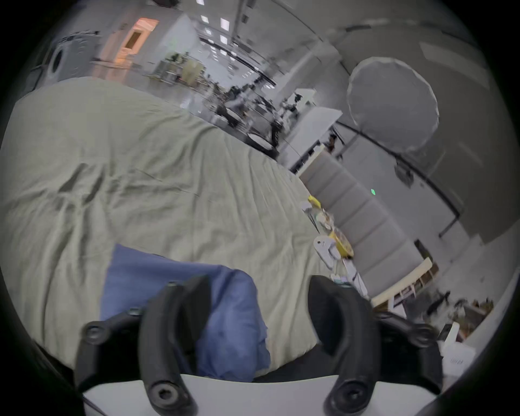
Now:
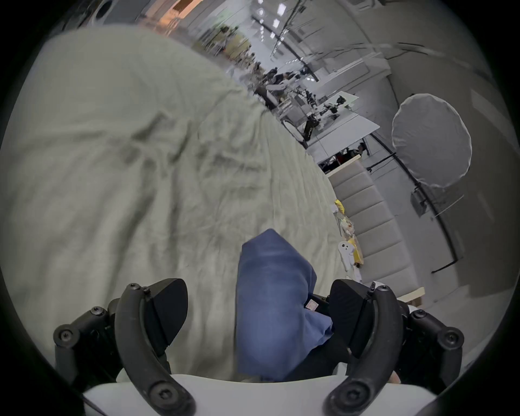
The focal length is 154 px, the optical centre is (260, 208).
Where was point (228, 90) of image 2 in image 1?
[163, 119]
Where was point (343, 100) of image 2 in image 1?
[299, 96]
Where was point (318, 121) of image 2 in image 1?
[281, 125]
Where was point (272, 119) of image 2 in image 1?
[219, 134]
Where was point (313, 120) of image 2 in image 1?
[276, 125]
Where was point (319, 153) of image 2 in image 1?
[292, 156]
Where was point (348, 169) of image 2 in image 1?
[316, 161]
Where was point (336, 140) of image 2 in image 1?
[304, 138]
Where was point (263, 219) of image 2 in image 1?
[177, 235]
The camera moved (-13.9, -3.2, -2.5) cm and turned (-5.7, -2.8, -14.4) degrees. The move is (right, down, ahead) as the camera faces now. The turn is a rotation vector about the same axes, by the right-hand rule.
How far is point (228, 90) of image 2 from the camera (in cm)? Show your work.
Same point in image 1: (163, 119)
Lens distortion: too large to triangulate
Depth ≈ 48.6 cm
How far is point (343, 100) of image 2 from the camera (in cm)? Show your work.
Same point in image 1: (299, 96)
Lens distortion: too large to triangulate
Depth ≈ 213.5 cm
